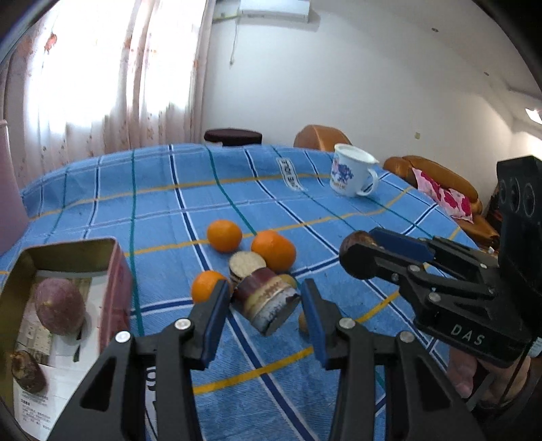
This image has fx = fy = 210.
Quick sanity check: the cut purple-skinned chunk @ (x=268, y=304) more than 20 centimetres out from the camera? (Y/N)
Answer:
N
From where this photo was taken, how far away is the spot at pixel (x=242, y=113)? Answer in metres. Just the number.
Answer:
2.172
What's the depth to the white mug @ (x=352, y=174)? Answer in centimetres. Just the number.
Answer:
39.5
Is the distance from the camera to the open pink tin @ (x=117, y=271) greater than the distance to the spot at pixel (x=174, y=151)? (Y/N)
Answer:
N
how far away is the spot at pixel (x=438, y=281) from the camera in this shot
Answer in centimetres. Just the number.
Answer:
7.9
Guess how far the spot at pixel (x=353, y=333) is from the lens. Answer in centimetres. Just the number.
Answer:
6.9
